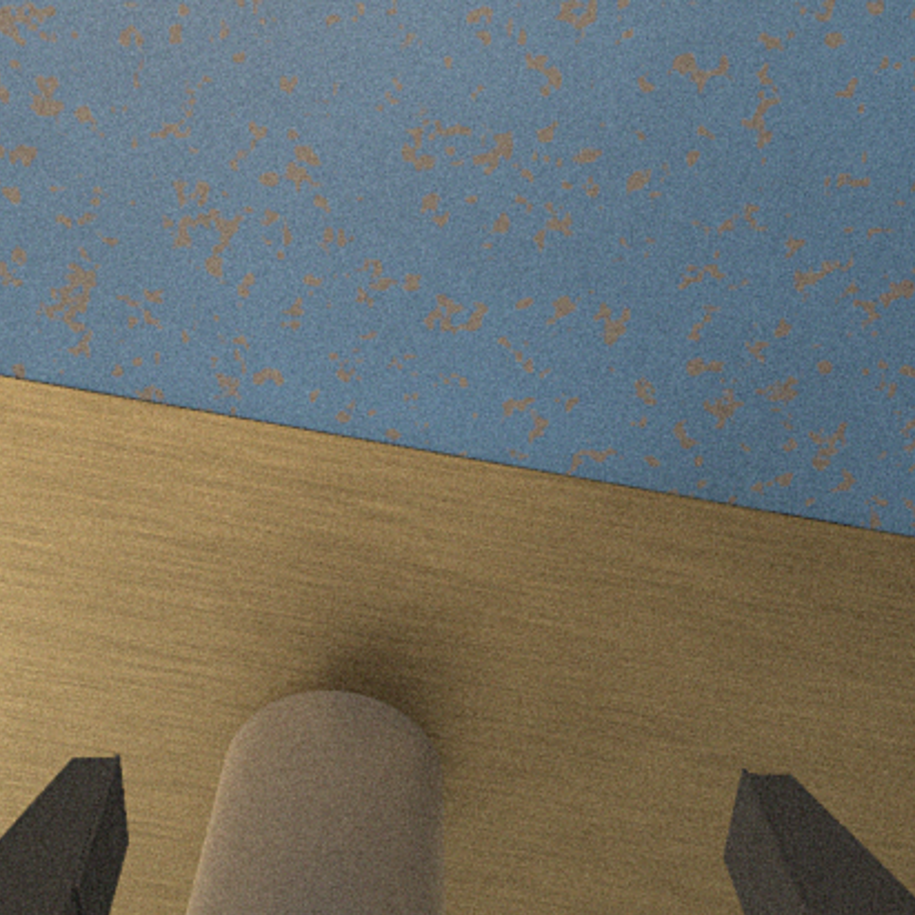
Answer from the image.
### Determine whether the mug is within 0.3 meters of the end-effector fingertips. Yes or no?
yes

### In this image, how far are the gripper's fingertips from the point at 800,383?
about 0.169 meters

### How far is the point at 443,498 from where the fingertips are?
about 0.141 meters

